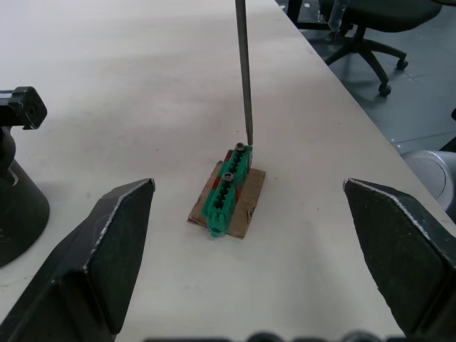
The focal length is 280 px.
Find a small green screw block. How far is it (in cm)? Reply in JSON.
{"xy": [221, 202], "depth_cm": 12.8}
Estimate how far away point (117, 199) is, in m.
0.07
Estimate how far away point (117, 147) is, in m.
0.17
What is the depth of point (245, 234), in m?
0.13
